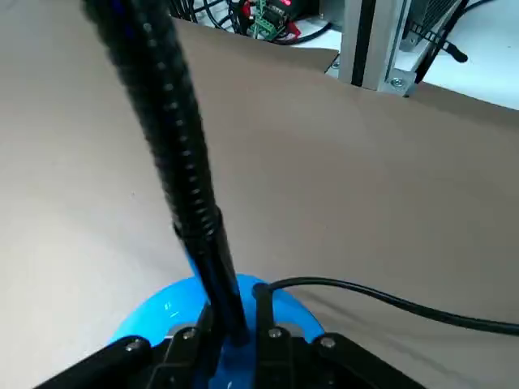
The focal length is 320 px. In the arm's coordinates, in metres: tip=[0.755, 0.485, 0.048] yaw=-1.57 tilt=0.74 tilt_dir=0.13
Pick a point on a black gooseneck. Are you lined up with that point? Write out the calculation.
Black gooseneck: at (174, 147)
Spot straight below the gripper: (243, 305)
Offset right in the picture ≈ 0.007 m, ignoring height (the point only appears left of the landing spot because of the viewpoint)
Offset up in the picture ≈ -0.004 m
Picture right, in the arm's axes = (cos(yaw), sin(yaw)) = (cos(-1.57), sin(-1.57)) = (0.001, -1.000)
Picture up, in the arm's axes = (-sin(yaw), cos(yaw)) = (1.000, 0.001)
Move = offset right · picture right + offset up · picture up = 0.007 · (0.001, -1.000) + (-0.004) · (1.000, 0.001) = (-0.004, -0.007) m
Goal = tip + move = (0.755, 0.485) + (-0.004, -0.007) = (0.751, 0.478) m
Length of the move = √((-0.004)² + (-0.007)²) = 0.008 m
Lined up (within 0.02 m)? 0.008 < 0.02, so yes
